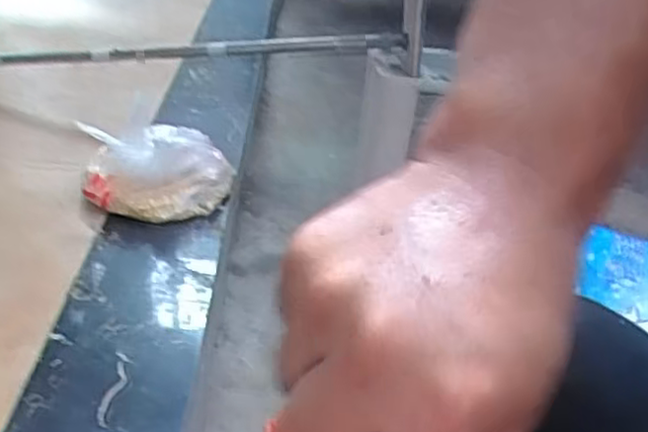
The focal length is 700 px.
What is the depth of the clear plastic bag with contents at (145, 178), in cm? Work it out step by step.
Endpoints: (85, 171), (234, 175)
True span: about 27.8 cm
Apparent span = sqrt((234 - 85)^2 + (175 - 171)^2) = 149 px
Depth = focal length * true span / apparent span = 700 * 27.8 / 149 = 130.6 cm
